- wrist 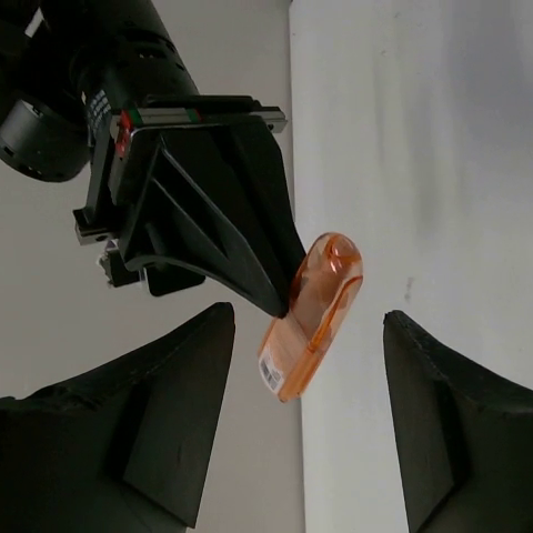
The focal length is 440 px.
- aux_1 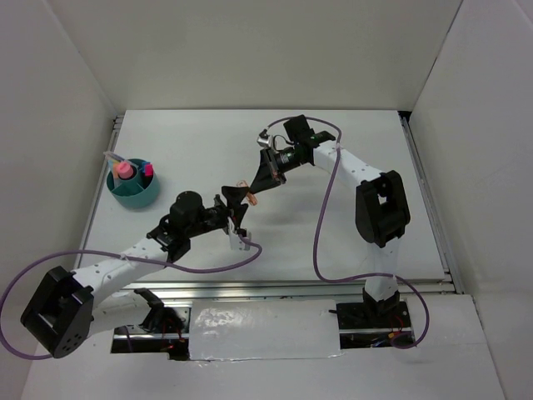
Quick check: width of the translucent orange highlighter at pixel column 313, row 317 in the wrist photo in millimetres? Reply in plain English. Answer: Around 20 mm, I'd say.
